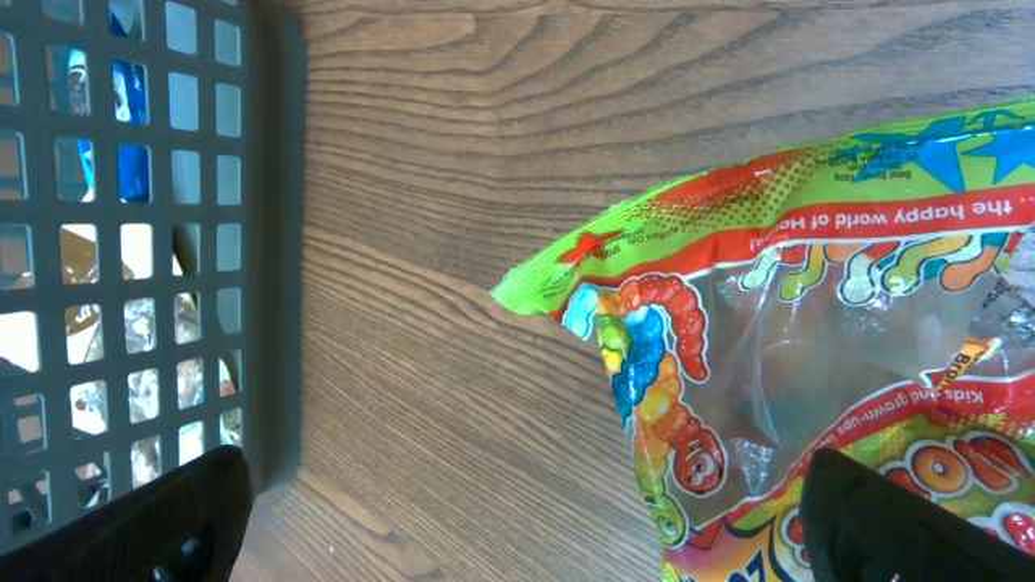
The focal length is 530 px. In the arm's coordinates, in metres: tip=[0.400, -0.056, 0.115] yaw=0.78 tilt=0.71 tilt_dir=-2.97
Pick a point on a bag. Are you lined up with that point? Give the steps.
Bag: at (809, 324)
Going straight down, the gripper lands at: (627, 412)
Error right in the image ≈ 0.039 m
Error up in the image ≈ 0.024 m
Image right, in the arm's axes = (cos(yaw), sin(yaw)) = (cos(0.78), sin(0.78)) = (0.711, 0.703)
Image up, in the arm's axes = (-sin(yaw), cos(yaw)) = (-0.703, 0.711)
Move = error right * image right + error up * image up = 0.039 * (0.711, 0.703) + 0.024 * (-0.703, 0.711) = (0.011, 0.044) m
New position = tip + move = (0.400, -0.056) + (0.011, 0.044) = (0.411, -0.012) m
Distance to move = sqrt(0.011^2 + 0.044^2) = 0.045 m
Lined up (within 0.02 m)? 0.045 >= 0.02, so no
